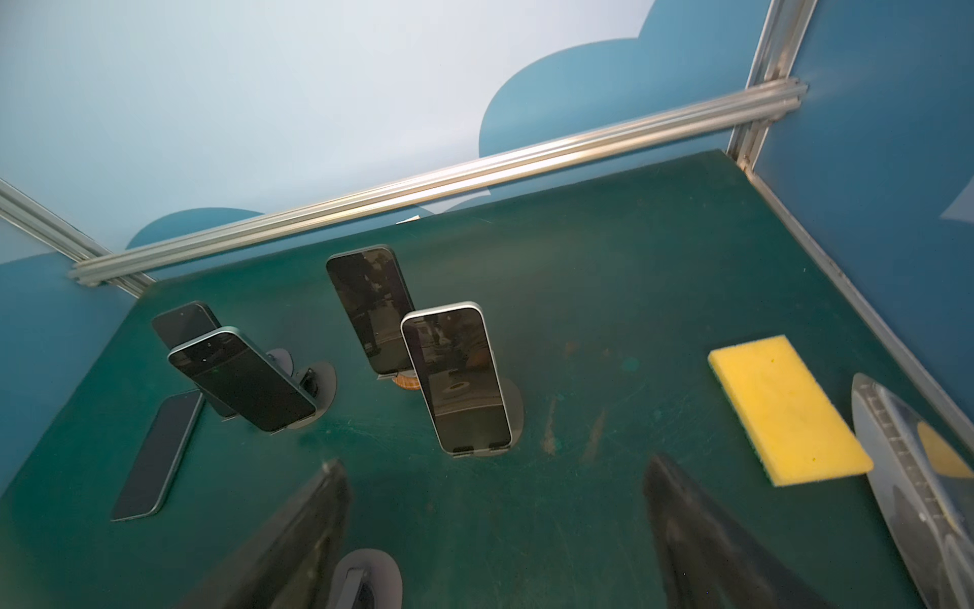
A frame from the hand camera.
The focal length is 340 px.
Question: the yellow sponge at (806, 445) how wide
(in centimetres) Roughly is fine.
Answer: It measures about 7 cm.

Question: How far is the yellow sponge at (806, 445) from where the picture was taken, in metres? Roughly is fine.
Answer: 0.29 m.

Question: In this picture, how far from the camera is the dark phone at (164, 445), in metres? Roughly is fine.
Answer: 0.46 m, roughly.

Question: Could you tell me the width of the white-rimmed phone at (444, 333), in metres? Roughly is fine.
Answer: I'd estimate 0.07 m.

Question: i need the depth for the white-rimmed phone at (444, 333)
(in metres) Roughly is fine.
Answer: Roughly 0.29 m from the viewpoint.

